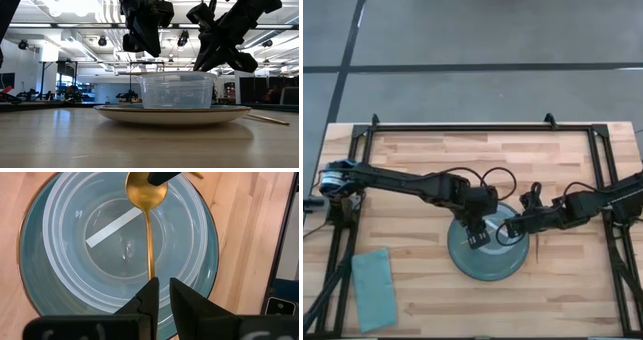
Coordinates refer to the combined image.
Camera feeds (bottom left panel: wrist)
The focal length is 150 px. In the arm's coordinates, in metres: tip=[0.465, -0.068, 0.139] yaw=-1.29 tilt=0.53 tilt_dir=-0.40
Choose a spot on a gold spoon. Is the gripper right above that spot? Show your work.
Gold spoon: at (148, 200)
Where the gripper would land: (130, 275)
Error right in the picture ≈ -0.003 m
Error up in the picture ≈ 0.073 m
Picture right, in the arm's axes = (cos(yaw), sin(yaw)) = (cos(-1.29), sin(-1.29)) = (0.277, -0.961)
Picture up, in the arm's axes = (-sin(yaw), cos(yaw)) = (0.961, 0.277)
Move = error right × picture right + error up × picture up = -0.003 × (0.277, -0.961) + 0.073 × (0.961, 0.277) = (0.069, 0.023) m
Target = tip + move = (0.465, -0.068) + (0.069, 0.023) = (0.534, -0.045) m
Length of the move = √(0.069² + 0.023²) = 0.073 m
Lined up (within 0.02 m)? 0.073 ≥ 0.02, so no
